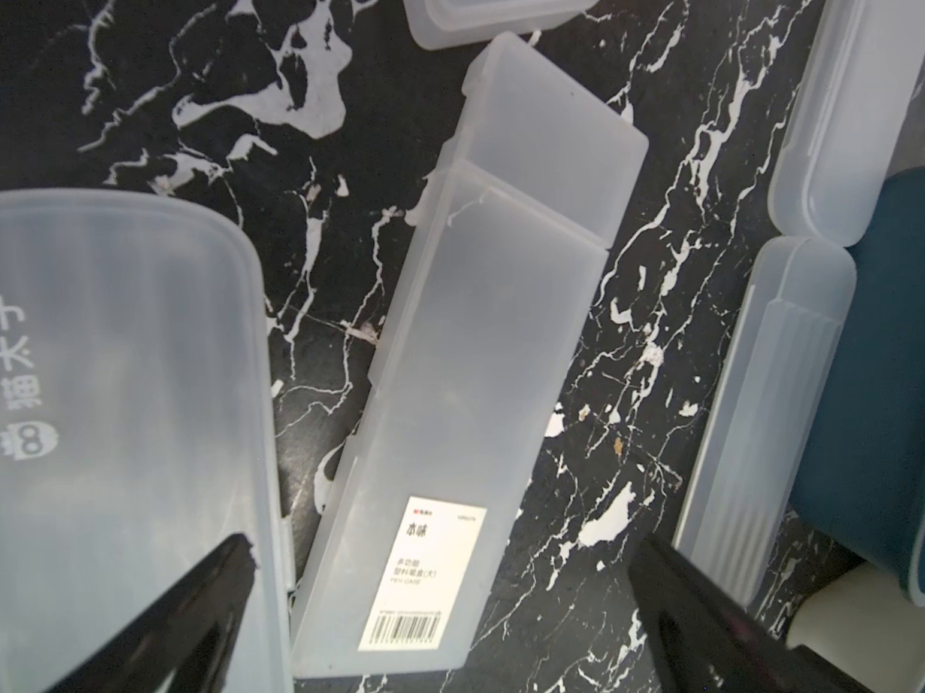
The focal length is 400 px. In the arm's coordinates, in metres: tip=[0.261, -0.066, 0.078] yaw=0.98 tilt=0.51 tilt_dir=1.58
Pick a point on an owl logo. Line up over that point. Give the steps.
Owl logo: at (29, 440)
Where the gripper would land: (392, 466)
Offset right in the image ≈ -0.092 m
Offset up in the image ≈ 0.021 m
Image right, in the arm's axes = (cos(yaw), sin(yaw)) = (cos(0.98), sin(0.98)) = (0.557, 0.830)
Image up, in the arm's axes = (-sin(yaw), cos(yaw)) = (-0.830, 0.557)
Move = offset right × image right + offset up × image up = -0.092 × (0.557, 0.830) + 0.021 × (-0.830, 0.557) = (-0.069, -0.065) m
Target = tip + move = (0.261, -0.066) + (-0.069, -0.065) = (0.192, -0.131) m
Length of the move = √((-0.069)² + (-0.065)²) = 0.095 m
Lined up before moving (within 0.02 m)? 0.095 ≥ 0.02, so no
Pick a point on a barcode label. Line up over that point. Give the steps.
Barcode label: at (401, 627)
Where the gripper would land: (392, 466)
Offset right in the image ≈ 0.001 m
Offset up in the image ≈ -0.059 m
Image right, in the arm's axes = (cos(yaw), sin(yaw)) = (cos(0.98), sin(0.98)) = (0.557, 0.830)
Image up, in the arm's axes = (-sin(yaw), cos(yaw)) = (-0.830, 0.557)
Move = offset right × image right + offset up × image up = 0.001 × (0.557, 0.830) + (-0.059) × (-0.830, 0.557) = (0.050, -0.032) m
Target = tip + move = (0.261, -0.066) + (0.050, -0.032) = (0.311, -0.098) m
Length of the move = √(0.050² + (-0.032)²) = 0.059 m
Lined up before moving (within 0.02 m)? 0.059 ≥ 0.02, so no
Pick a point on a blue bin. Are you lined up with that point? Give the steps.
Blue bin: at (916, 473)
Where the gripper would land: (392, 466)
Offset right in the image ≈ 0.262 m
Offset up in the image ≈ -0.040 m
Image right, in the arm's axes = (cos(yaw), sin(yaw)) = (cos(0.98), sin(0.98)) = (0.557, 0.830)
Image up, in the arm's axes = (-sin(yaw), cos(yaw)) = (-0.830, 0.557)
Move = offset right × image right + offset up × image up = 0.262 × (0.557, 0.830) + (-0.040) × (-0.830, 0.557) = (0.179, 0.195) m
Target = tip + move = (0.261, -0.066) + (0.179, 0.195) = (0.440, 0.129) m
Length of the move = √(0.179² + 0.195²) = 0.265 m
Lined up (within 0.02 m)? 0.265 ≥ 0.02, so no
